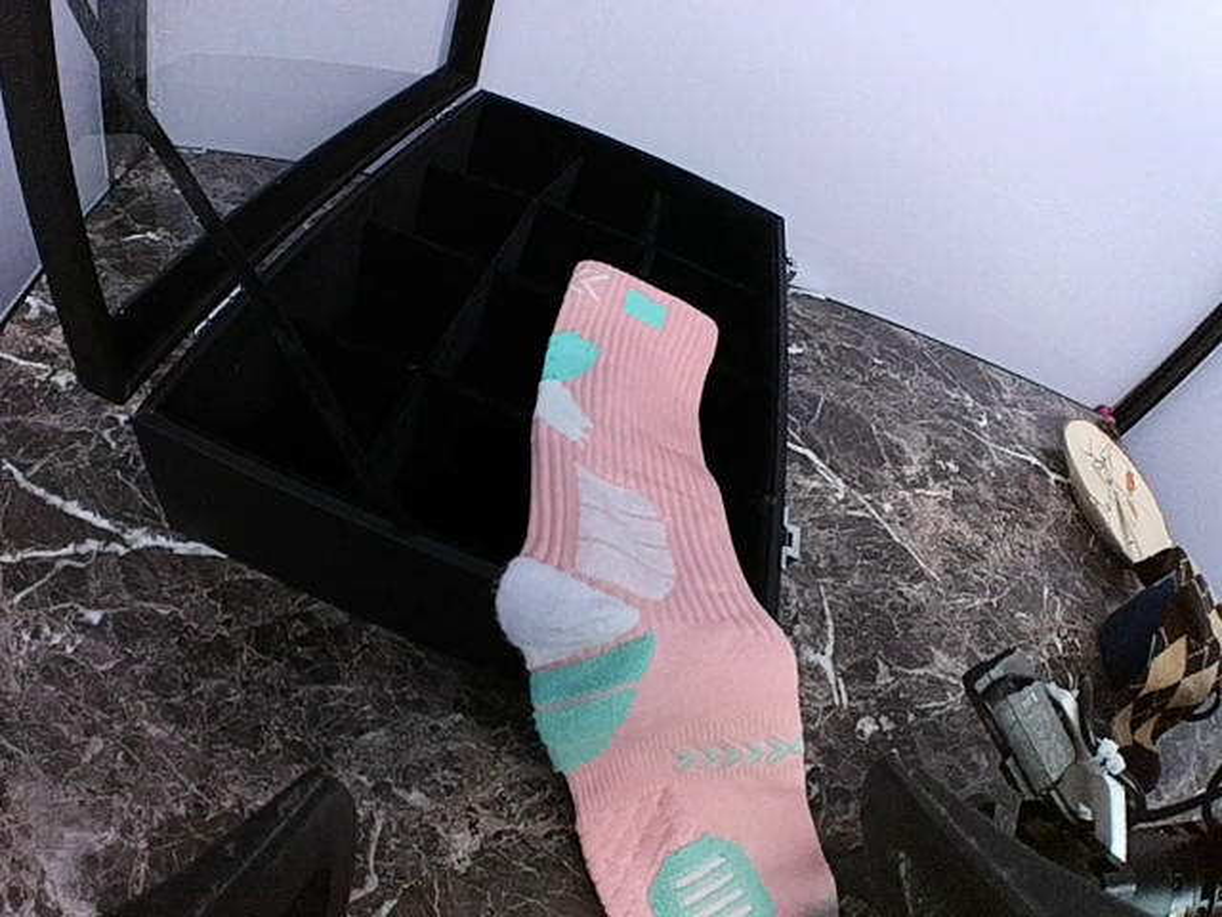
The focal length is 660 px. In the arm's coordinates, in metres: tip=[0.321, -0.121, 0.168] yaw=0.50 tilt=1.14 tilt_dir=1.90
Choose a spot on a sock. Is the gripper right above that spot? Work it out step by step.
Sock: at (663, 673)
Going straight down, the gripper lands at: (455, 867)
Gap right in the picture ≈ 0.050 m
Gap up in the picture ≈ 0.057 m
Picture right, in the arm's axes = (cos(yaw), sin(yaw)) = (cos(0.50), sin(0.50)) = (0.878, 0.479)
Picture up, in the arm's axes = (-sin(yaw), cos(yaw)) = (-0.479, 0.878)
Move = gap right * picture right + gap up * picture up = 0.050 * (0.878, 0.479) + 0.057 * (-0.479, 0.878) = (0.017, 0.074) m
New position = tip + move = (0.321, -0.121) + (0.017, 0.074) = (0.338, -0.047) m
Distance to move = sqrt(0.017^2 + 0.074^2) = 0.076 m
Lined up (within 0.02 m)? 0.076 >= 0.02, so no
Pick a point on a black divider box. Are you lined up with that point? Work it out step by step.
Black divider box: at (417, 295)
Going straight down, the gripper lands at: (455, 867)
Gap right in the picture ≈ -0.057 m
Gap up in the picture ≈ 0.261 m
Picture right, in the arm's axes = (cos(yaw), sin(yaw)) = (cos(0.50), sin(0.50)) = (0.878, 0.479)
Picture up, in the arm's axes = (-sin(yaw), cos(yaw)) = (-0.479, 0.878)
Move = gap right * picture right + gap up * picture up = -0.057 * (0.878, 0.479) + 0.261 * (-0.479, 0.878) = (-0.175, 0.202) m
New position = tip + move = (0.321, -0.121) + (-0.175, 0.202) = (0.146, 0.081) m
Distance to move = sqrt((-0.175)^2 + 0.202^2) = 0.267 m
Lined up (within 0.02 m)? 0.267 >= 0.02, so no
